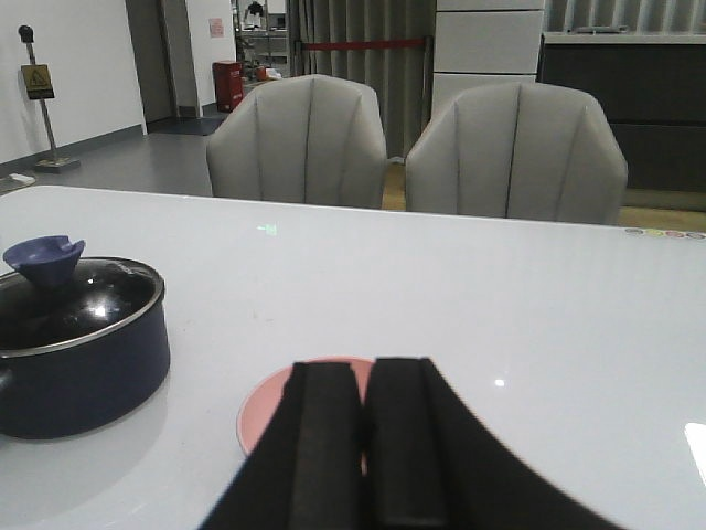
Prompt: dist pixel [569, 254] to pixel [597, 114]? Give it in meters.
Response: Approx. 0.60 meters.

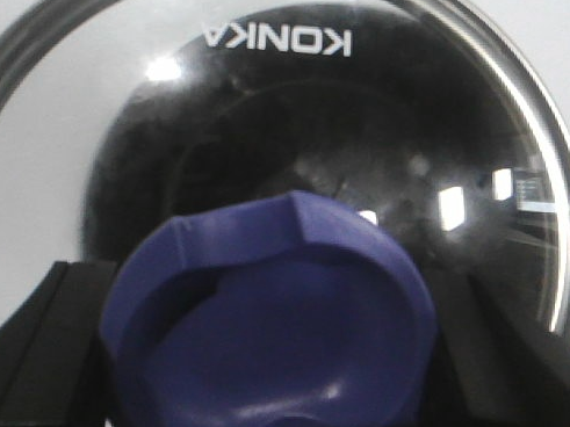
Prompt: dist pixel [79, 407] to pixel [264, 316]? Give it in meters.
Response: Approx. 0.03 meters.

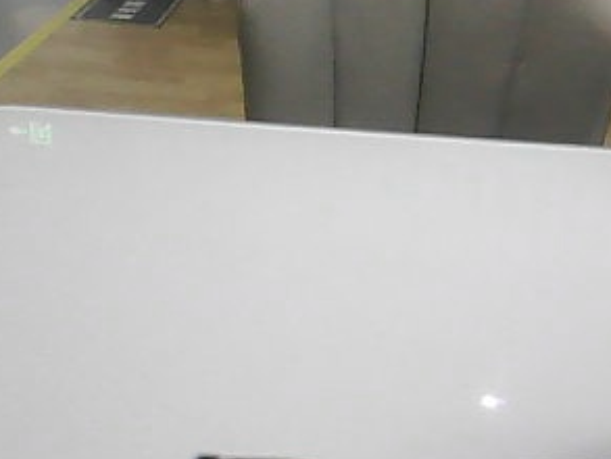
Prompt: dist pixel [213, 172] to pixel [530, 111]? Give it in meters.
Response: Approx. 0.63 meters.

